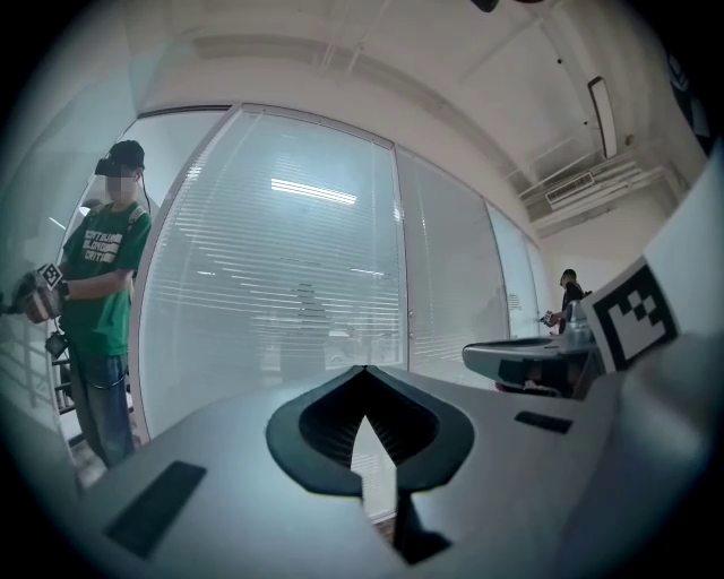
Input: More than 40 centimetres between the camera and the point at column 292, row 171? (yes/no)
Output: Yes
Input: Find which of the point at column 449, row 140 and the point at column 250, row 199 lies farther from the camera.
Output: The point at column 449, row 140
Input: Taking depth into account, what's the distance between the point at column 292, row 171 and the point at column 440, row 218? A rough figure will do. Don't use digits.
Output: Eighty-eight centimetres
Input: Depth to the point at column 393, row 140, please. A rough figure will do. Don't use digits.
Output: One hundred one centimetres
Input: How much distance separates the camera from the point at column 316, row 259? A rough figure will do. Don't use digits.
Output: Sixty-two centimetres
